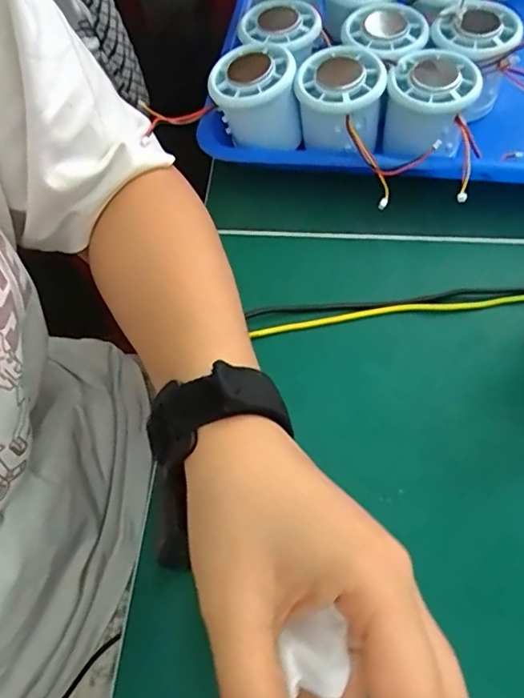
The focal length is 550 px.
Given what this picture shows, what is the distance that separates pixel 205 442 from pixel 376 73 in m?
0.27

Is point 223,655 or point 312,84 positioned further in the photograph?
point 312,84

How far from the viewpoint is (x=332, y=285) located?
0.37 meters

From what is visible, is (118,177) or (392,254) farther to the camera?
(392,254)

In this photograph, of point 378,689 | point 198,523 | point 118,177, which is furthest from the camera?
point 118,177

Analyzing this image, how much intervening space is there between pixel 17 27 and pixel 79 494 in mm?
291

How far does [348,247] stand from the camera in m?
0.36

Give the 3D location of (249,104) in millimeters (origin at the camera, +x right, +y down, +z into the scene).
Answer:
(-8, -157, 352)

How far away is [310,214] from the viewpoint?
37.2 cm

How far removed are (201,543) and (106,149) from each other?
0.22 meters

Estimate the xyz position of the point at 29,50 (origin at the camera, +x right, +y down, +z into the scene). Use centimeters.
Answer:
(-10.8, -13.9, 25.6)

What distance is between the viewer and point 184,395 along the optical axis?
21.4cm

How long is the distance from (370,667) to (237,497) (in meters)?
0.06

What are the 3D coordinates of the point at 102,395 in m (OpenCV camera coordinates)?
(-0.135, 0.039, 0.463)

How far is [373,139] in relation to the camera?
0.36 metres

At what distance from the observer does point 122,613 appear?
424mm

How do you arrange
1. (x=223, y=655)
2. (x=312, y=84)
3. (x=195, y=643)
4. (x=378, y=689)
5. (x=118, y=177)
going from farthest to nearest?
(x=312, y=84)
(x=118, y=177)
(x=195, y=643)
(x=223, y=655)
(x=378, y=689)

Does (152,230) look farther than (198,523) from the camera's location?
Yes

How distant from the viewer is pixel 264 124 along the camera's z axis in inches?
14.33

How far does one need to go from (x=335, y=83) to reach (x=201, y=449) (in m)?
0.25

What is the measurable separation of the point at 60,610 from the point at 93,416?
0.14 meters

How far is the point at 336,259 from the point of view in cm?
36.7

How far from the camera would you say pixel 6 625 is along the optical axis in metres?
0.35
